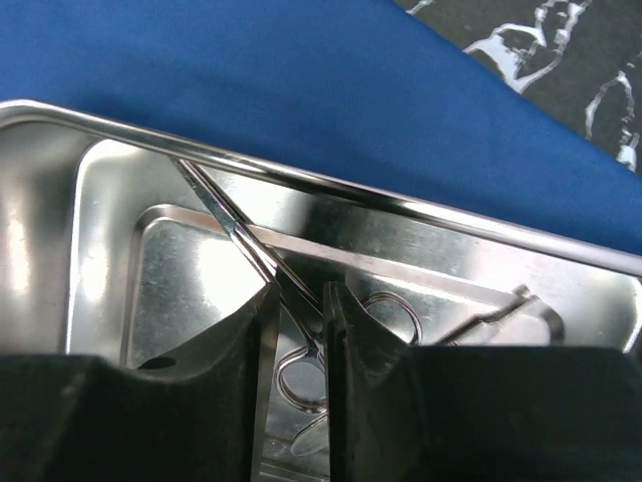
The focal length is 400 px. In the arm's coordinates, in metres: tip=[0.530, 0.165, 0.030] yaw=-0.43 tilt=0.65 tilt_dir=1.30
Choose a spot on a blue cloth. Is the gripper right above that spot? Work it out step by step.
Blue cloth: pixel (342, 89)
Where the gripper would land: (301, 286)
Error right in the picture ≈ 0.014 m
Error up in the picture ≈ 0.072 m
Picture right, in the arm's axes = (cos(yaw), sin(yaw)) = (cos(-0.43), sin(-0.43)) = (0.909, -0.417)
Picture up, in the arm's axes = (-sin(yaw), cos(yaw)) = (0.417, 0.909)
Move = error right × picture right + error up × picture up = 0.014 × (0.909, -0.417) + 0.072 × (0.417, 0.909) = (0.043, 0.060) m
Goal = tip + move = (0.530, 0.165) + (0.043, 0.060) = (0.573, 0.225) m
Distance to move = √(0.043² + 0.060²) = 0.074 m
Lined up (within 0.02 m)? 0.074 ≥ 0.02, so no
